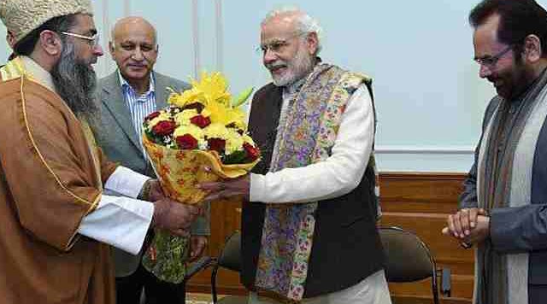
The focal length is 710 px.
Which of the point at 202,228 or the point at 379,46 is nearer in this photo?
the point at 202,228

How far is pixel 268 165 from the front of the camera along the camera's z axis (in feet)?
8.42

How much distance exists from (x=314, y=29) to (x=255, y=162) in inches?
23.2

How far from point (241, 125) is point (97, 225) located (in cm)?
55

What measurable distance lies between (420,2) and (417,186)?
1251 millimetres

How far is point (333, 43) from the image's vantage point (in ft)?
16.3

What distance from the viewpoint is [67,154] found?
2220mm

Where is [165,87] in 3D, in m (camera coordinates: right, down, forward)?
(-0.53, -0.32, 3.47)

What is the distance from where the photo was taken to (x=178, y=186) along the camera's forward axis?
240 cm

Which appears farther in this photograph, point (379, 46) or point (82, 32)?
point (379, 46)

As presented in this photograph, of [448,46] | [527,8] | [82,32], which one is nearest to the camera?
[527,8]

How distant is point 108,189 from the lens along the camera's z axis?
9.03 feet

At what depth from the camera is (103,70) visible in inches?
212

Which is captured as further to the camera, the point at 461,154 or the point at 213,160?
the point at 461,154

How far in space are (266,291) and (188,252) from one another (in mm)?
723

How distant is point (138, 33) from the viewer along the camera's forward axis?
339 cm

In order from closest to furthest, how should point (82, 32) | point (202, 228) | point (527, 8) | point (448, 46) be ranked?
point (527, 8) < point (82, 32) < point (202, 228) < point (448, 46)

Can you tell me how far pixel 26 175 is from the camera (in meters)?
2.13

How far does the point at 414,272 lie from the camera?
3345 mm

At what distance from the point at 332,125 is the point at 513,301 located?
2.68 feet

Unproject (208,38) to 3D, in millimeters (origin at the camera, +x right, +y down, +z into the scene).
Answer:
(-478, -835, 5192)

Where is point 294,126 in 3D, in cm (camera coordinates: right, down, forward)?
(7, -9, 247)

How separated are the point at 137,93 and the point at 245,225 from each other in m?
1.13
